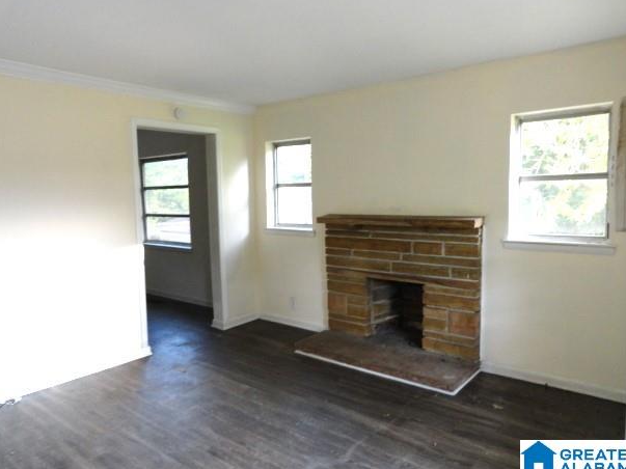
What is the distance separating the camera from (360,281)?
4250 mm

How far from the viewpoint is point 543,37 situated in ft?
9.36

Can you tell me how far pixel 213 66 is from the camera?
3.38 meters

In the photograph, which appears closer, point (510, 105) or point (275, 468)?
point (275, 468)

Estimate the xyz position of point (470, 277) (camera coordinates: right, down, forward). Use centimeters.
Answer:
(124, 34, 354)

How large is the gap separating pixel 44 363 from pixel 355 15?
3.33 meters

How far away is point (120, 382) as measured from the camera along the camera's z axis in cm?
354

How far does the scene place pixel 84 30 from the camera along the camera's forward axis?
2.61m

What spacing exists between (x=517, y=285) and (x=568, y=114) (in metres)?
1.29

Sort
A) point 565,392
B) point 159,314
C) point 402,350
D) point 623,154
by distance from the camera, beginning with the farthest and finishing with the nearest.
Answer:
point 159,314 → point 402,350 → point 565,392 → point 623,154

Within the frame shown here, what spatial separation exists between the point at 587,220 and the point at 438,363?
4.99ft

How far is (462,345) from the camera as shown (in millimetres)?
3626

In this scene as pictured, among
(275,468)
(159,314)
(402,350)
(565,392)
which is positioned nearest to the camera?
(275,468)

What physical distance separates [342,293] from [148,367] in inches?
73.5

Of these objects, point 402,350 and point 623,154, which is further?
point 402,350

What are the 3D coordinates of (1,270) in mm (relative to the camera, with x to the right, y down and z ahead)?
(-2224, 256, 3204)

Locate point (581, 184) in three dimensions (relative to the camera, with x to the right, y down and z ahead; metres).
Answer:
(1.91, -0.36, 3.20)

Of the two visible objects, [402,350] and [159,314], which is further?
[159,314]

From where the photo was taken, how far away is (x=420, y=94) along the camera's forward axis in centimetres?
378

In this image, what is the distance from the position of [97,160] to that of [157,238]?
2.86m

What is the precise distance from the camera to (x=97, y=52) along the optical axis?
2990 millimetres

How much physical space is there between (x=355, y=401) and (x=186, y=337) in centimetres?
214

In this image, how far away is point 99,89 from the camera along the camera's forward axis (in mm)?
3691
